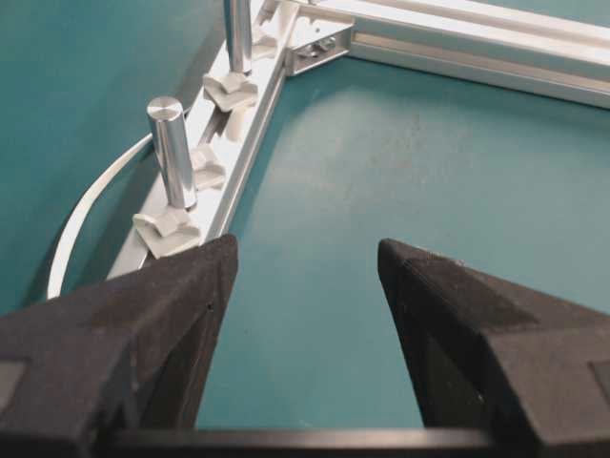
The spot at [287, 288] sits deeper in the scene than the spot at [165, 162], by 41 mm.
Measured from the camera, the spot at [579, 31] is 323 mm away.
For the spot at [375, 92] versus the spot at [552, 247], closer to the camera is the spot at [552, 247].
From the viewpoint of this photo, the spot at [98, 189] is 284 mm away.
The spot at [389, 236] is at a depth of 281 mm.
